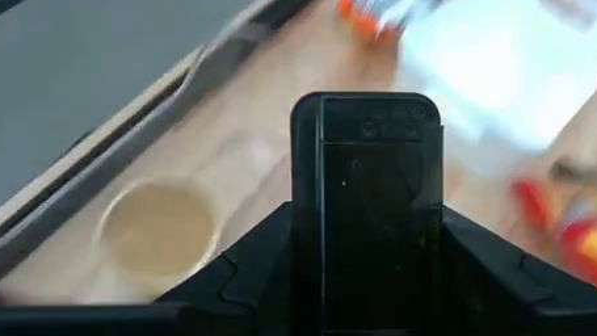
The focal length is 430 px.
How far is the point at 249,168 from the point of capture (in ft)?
1.160

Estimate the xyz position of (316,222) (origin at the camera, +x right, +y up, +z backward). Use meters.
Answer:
(0.004, -0.011, -0.086)

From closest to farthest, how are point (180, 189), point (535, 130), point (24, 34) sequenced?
point (180, 189) < point (535, 130) < point (24, 34)

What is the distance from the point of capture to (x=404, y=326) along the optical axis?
0.086m

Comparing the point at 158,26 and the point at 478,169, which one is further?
the point at 158,26

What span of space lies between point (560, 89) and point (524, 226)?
0.371 ft

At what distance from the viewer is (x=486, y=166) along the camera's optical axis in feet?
1.083

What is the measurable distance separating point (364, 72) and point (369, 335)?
34.8 centimetres

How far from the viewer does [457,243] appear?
0.079m

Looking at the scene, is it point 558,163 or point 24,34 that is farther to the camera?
point 24,34

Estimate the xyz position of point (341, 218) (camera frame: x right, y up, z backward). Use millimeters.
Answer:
(9, -10, -85)

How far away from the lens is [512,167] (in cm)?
32.6

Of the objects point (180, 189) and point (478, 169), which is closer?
point (180, 189)

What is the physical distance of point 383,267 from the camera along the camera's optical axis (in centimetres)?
8.5

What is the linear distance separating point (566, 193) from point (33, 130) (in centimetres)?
151.1

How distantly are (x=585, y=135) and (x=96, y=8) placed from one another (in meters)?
1.755

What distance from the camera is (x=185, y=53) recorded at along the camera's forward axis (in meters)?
1.564

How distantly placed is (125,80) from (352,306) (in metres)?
1.573

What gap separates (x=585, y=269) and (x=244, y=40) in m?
0.335

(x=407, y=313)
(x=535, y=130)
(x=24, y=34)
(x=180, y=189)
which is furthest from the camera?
(x=24, y=34)

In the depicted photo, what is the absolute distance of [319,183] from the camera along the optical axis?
0.280ft

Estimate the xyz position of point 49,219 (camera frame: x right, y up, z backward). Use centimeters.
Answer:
(-18.0, -3.7, -32.0)

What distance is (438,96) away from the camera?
31.3 cm
